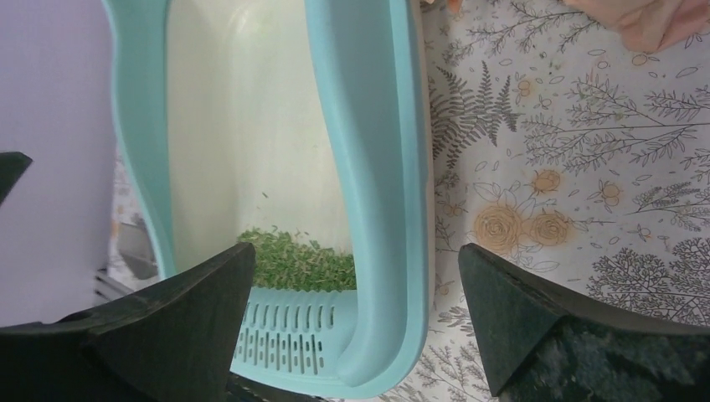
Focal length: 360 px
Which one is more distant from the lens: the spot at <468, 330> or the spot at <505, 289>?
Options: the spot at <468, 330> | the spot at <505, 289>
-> the spot at <468, 330>
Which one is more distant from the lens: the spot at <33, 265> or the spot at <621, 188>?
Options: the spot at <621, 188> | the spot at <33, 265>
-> the spot at <33, 265>
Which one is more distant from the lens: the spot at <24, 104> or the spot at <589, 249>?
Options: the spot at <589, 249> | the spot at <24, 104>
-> the spot at <24, 104>
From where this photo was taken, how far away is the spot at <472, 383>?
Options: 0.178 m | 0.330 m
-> 0.330 m
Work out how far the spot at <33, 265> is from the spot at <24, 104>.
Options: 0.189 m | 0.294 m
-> 0.294 m
